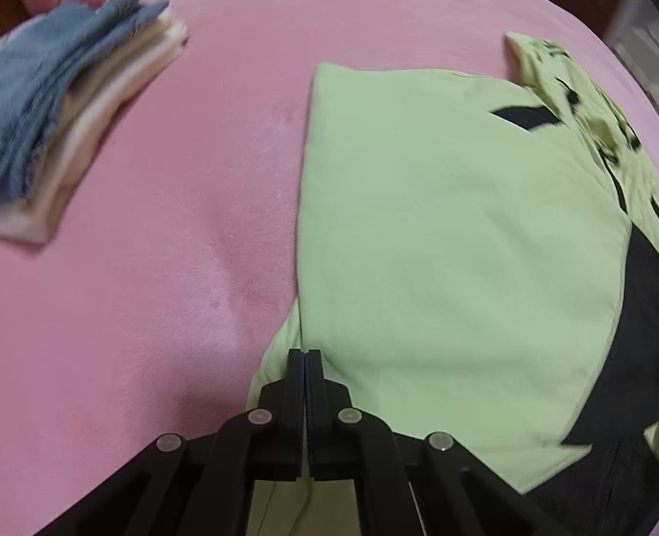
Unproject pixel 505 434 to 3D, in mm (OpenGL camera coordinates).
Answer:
(102, -91, -124)

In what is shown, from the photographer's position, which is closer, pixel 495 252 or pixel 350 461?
pixel 350 461

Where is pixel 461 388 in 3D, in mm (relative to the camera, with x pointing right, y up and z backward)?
(70, -61, -133)

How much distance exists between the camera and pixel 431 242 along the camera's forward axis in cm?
14.8

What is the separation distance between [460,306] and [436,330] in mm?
19

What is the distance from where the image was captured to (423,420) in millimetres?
126

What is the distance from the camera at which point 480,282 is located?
14.6 centimetres

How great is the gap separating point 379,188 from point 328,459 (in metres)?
0.13

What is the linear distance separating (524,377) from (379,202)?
0.433ft

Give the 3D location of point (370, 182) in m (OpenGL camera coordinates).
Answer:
(0.023, 0.047, -0.155)

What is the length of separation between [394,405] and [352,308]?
52 mm

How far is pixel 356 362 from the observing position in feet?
0.43

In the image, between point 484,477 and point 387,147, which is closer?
point 484,477

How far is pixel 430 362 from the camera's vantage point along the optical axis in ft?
0.44

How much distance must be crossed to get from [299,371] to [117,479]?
0.07 m

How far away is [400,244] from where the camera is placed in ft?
0.48

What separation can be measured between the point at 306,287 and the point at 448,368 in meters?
0.08

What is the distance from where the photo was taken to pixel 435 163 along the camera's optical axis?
0.526 feet

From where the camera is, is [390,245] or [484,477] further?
[390,245]

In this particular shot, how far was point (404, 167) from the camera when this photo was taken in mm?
158

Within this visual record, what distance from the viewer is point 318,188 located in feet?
0.51
